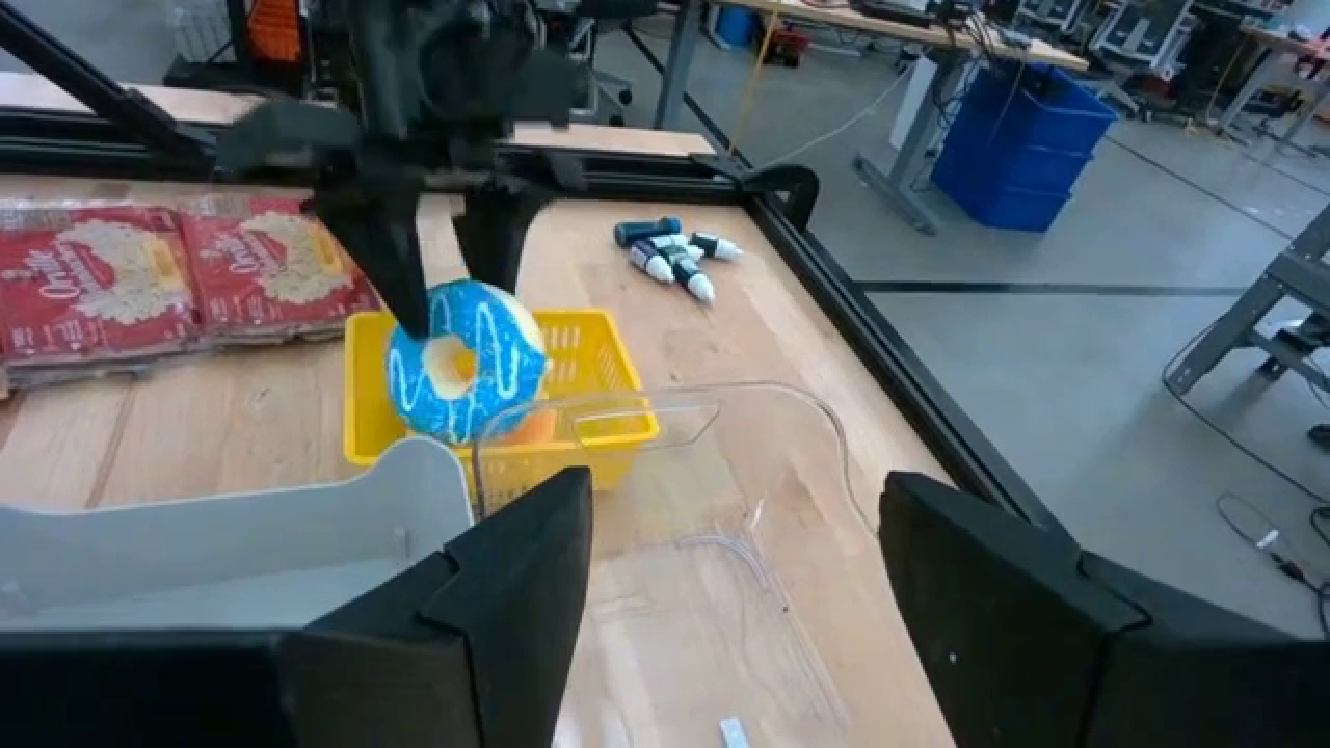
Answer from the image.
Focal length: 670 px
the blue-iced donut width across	79 mm
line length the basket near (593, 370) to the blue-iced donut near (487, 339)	111 mm
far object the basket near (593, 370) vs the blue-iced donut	the basket
